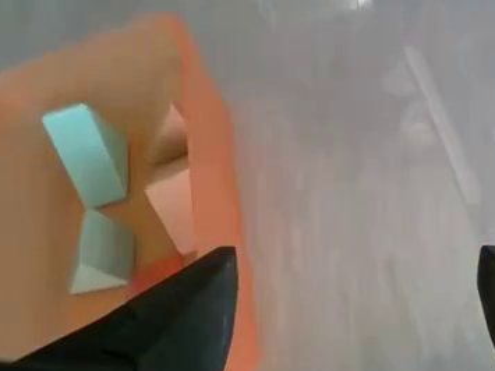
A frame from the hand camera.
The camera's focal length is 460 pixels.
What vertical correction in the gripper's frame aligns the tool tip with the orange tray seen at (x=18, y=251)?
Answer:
Down: 5.4 cm
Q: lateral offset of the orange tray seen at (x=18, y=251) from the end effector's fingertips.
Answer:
Left: 16.2 cm
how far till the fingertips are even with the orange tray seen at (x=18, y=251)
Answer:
~11.5 cm
